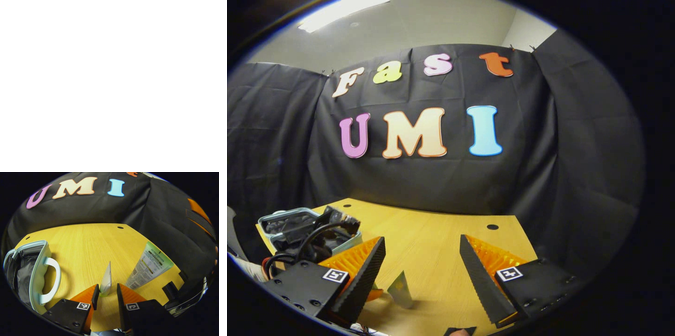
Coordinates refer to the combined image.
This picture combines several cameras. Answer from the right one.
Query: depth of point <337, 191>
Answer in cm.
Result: 81.8 centimetres
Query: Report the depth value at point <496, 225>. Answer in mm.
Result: 636 millimetres
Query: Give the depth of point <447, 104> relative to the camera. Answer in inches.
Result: 29.6 inches
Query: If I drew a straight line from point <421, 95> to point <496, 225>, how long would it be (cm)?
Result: 87.3 centimetres
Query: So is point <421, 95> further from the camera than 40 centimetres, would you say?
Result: yep
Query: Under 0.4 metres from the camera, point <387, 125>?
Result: nope
